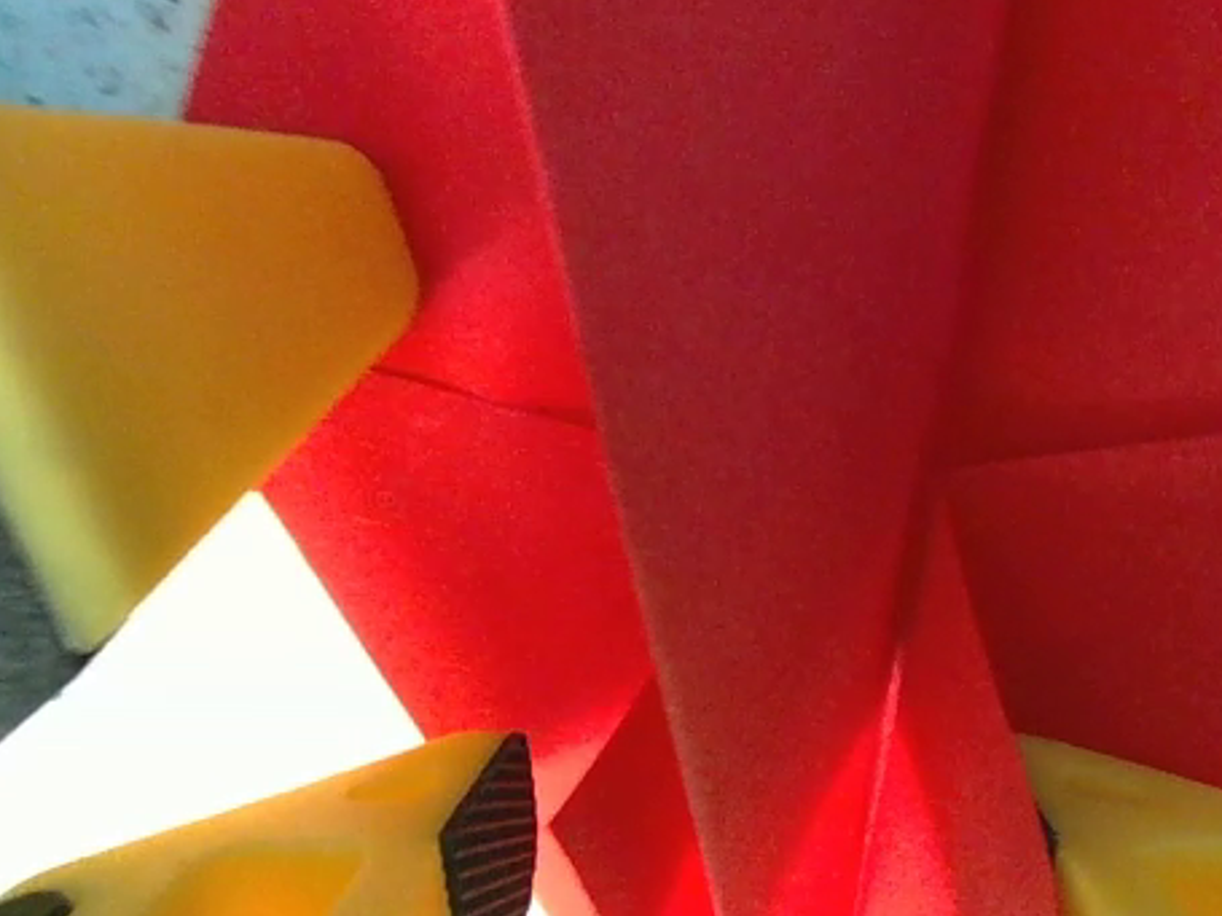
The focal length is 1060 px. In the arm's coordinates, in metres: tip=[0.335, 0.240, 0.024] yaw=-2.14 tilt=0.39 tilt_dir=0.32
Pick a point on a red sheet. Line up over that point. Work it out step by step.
Red sheet: at (1110, 216)
Where the gripper would land: (744, 785)
Error right in the image ≈ 0.028 m
Error up in the image ≈ 0.050 m
Image right, in the arm's axes = (cos(yaw), sin(yaw)) = (cos(-2.14), sin(-2.14)) = (-0.539, -0.842)
Image up, in the arm's axes = (-sin(yaw), cos(yaw)) = (0.842, -0.539)
Move = error right × image right + error up × image up = 0.028 × (-0.539, -0.842) + 0.050 × (0.842, -0.539) = (0.027, -0.051) m
Target = tip + move = (0.335, 0.240) + (0.027, -0.051) = (0.362, 0.189) m
Length of the move = √(0.027² + (-0.051)²) = 0.058 m
Lined up already (within 0.02 m)? 0.058 ≥ 0.02, so no
